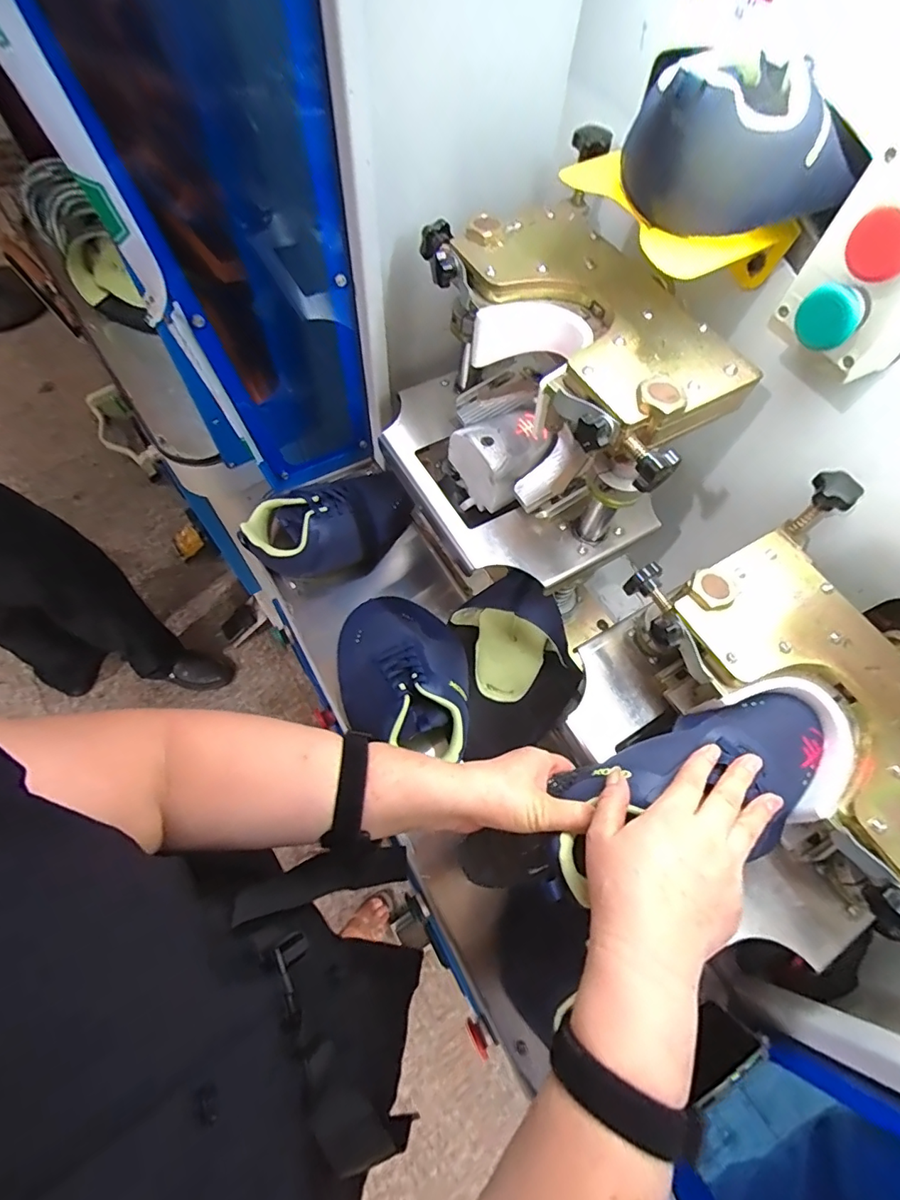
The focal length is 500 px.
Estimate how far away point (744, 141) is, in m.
0.30
